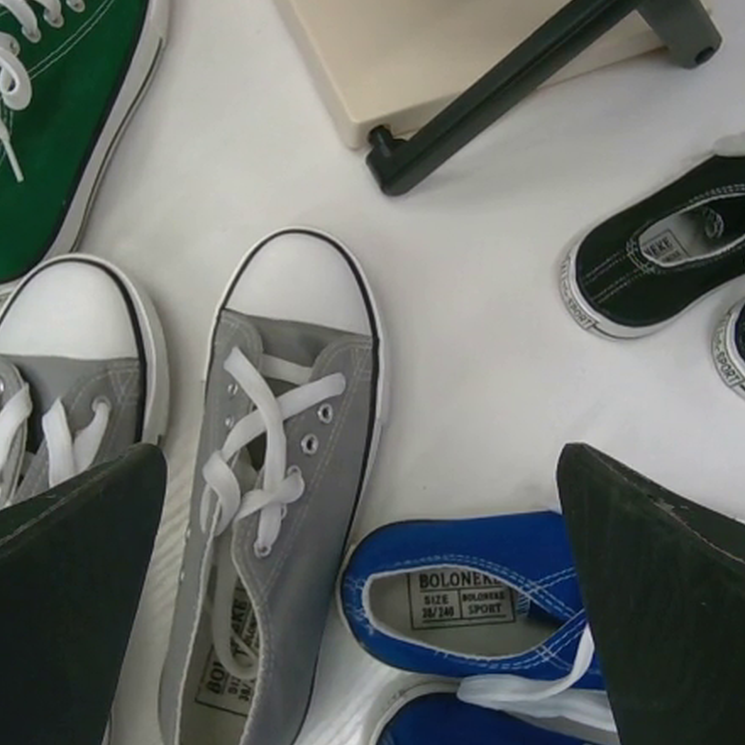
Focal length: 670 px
the on-screen vertical direction for getting the green shoe at (65, 60) to the white toe cap at (298, 276) is down
In the image, the green shoe at (65, 60) is, relative to the white toe cap at (298, 276), on the left.
The grey shoe at (295, 373) is, relative to the gripper in this image, on the left.
Toward the grey shoe at (295, 373), the green shoe at (65, 60) must move in the image in this vertical direction: down.
